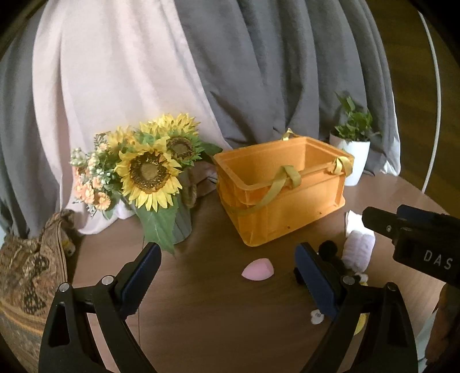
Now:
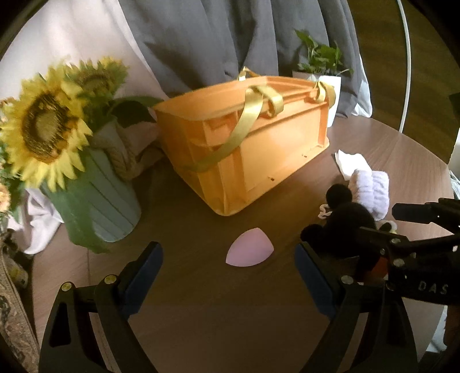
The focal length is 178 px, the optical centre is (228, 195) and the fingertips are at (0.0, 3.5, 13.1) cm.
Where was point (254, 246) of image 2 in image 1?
[261, 269]
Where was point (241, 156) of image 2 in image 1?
[267, 211]
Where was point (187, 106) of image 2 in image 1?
[239, 159]
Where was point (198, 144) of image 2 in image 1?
[240, 200]
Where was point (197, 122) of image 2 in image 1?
[242, 189]
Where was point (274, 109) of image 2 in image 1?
[293, 184]
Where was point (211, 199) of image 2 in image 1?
[243, 232]
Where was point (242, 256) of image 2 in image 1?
[252, 273]
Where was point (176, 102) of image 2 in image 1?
[230, 155]
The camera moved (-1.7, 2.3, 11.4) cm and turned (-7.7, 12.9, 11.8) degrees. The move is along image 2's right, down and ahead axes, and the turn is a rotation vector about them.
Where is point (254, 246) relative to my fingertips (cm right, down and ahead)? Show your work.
Match in image 1: (261, 269)
Lens distortion: too large to triangulate
Estimated depth ≈ 17.1 cm
Right of the camera = (x - centre x) · depth / focal length = (254 - 228) · 17.1 / 178 = 2.5 cm
Down from the camera = (y - centre y) · depth / focal length = (246 - 195) · 17.1 / 178 = 4.9 cm
From the fingertips = (right, down, depth) - fingertips = (2.5, 4.9, 17.1) - (0.0, 3.5, 13.1) = (2.5, 1.4, 4.0) cm
Between the fingers? no
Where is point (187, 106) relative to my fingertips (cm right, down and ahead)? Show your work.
Match in image 1: (239, 159)
Lens distortion: too large to triangulate
Estimated depth ≈ 28.4 cm
Right of the camera ≈ -7.3 cm
Down from the camera ≈ -16.0 cm
From the fingertips = (right, down, depth) - fingertips = (-7.3, -16.0, 28.4) - (0.0, 3.5, 13.1) = (-7.3, -19.5, 15.3) cm
Between the fingers? no
